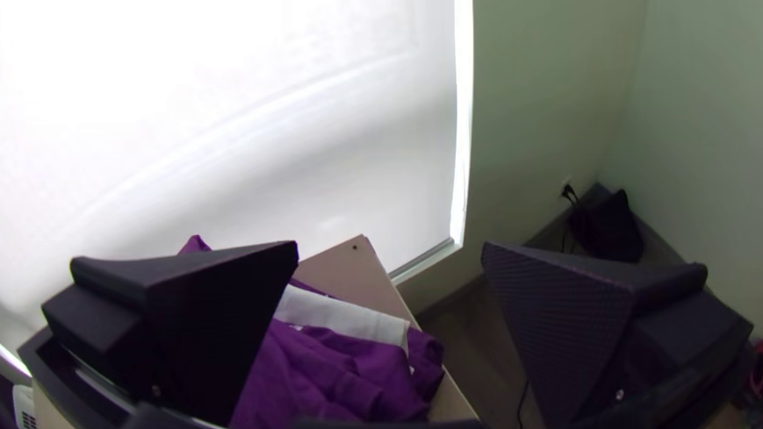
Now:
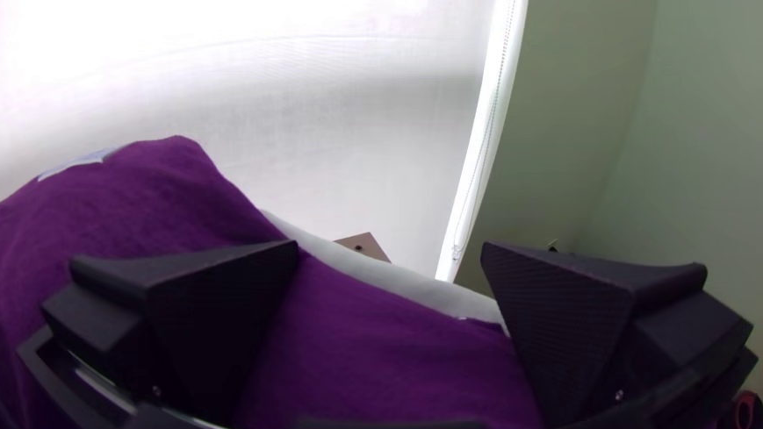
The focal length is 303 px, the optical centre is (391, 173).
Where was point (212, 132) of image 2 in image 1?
[251, 193]
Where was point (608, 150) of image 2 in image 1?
[615, 90]
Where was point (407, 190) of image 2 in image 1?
[405, 182]
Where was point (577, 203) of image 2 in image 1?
[590, 144]
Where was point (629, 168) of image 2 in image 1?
[642, 102]
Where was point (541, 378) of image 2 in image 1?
on the gripper
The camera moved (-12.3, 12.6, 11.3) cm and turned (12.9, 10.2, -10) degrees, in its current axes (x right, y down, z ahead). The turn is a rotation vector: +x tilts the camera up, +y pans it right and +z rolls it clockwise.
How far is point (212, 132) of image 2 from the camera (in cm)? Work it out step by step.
Match in image 1: (251, 193)
Lens distortion: too large to triangulate
Estimated depth ≈ 28.3 cm
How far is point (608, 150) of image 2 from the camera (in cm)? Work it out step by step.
Match in image 1: (615, 90)
Lens distortion: too large to triangulate
Estimated depth ≈ 90.8 cm
